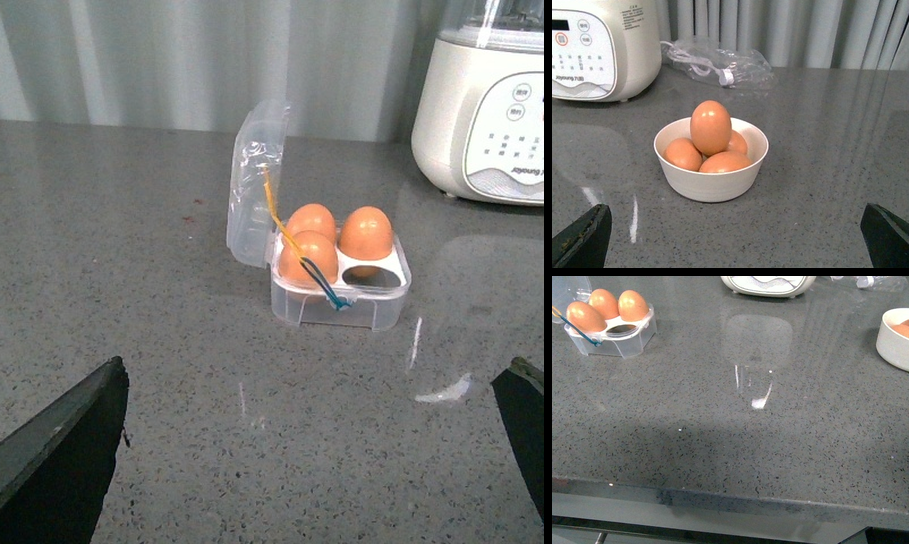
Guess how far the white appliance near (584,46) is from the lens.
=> 0.427 m.
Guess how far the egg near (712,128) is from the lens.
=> 0.305 m.
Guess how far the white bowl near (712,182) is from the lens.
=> 0.280 m.
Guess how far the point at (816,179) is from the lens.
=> 0.356 m.
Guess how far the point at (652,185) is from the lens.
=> 0.328 m.
